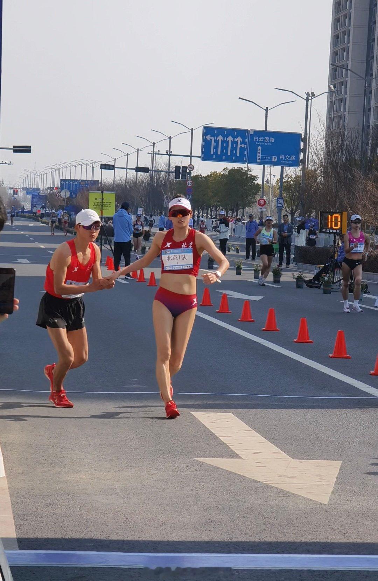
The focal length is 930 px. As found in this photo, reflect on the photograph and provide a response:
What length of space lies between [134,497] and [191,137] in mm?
71698

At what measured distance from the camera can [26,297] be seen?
19.5 metres

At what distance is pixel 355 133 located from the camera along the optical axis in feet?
204

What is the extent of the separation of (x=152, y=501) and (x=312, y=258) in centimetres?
3195

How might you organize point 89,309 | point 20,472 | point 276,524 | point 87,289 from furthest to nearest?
point 89,309, point 87,289, point 20,472, point 276,524

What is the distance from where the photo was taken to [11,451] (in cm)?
659

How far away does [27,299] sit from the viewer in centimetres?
1900

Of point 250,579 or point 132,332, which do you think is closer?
point 250,579

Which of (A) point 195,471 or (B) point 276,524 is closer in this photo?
(B) point 276,524

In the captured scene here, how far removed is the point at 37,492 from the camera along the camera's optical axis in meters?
5.59

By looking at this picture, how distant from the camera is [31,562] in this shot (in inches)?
170

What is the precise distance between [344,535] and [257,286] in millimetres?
20126

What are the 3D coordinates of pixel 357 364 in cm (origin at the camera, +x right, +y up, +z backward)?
(214, -93, -1175)

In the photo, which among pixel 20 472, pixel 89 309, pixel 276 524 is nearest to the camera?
pixel 276 524

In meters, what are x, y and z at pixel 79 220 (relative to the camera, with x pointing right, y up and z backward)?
(-0.95, 0.61, -8.03)

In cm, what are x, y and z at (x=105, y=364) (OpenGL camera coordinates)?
(-98, -87, -1088)

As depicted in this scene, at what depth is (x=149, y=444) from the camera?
22.8 ft

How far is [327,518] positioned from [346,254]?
13068 millimetres

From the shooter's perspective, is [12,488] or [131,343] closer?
[12,488]

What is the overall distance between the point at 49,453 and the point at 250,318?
398 inches

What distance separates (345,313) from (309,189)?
3411 centimetres

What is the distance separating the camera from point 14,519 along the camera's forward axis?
16.4 feet

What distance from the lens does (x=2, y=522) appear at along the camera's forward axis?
194 inches
